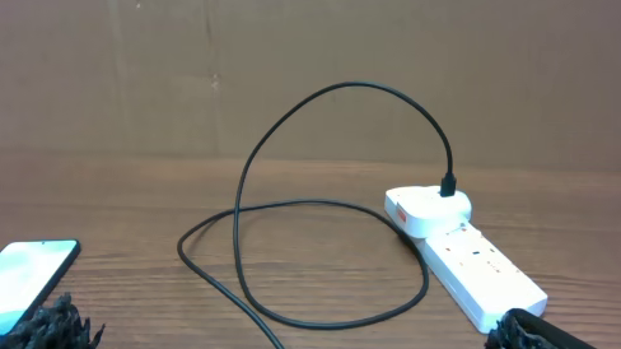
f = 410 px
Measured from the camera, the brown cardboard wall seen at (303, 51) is 57.4 centimetres away.
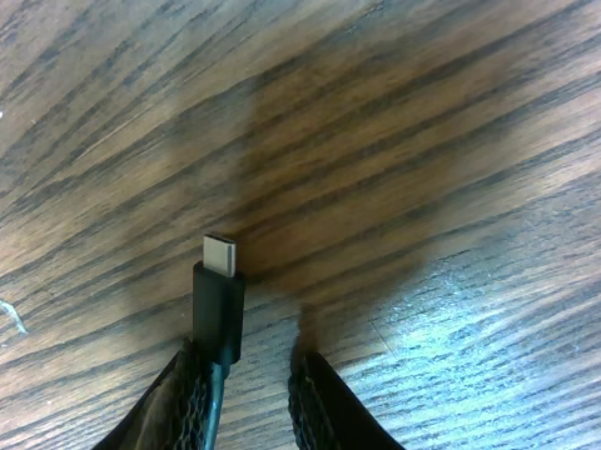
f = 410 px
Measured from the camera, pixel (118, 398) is 10.4 centimetres away.
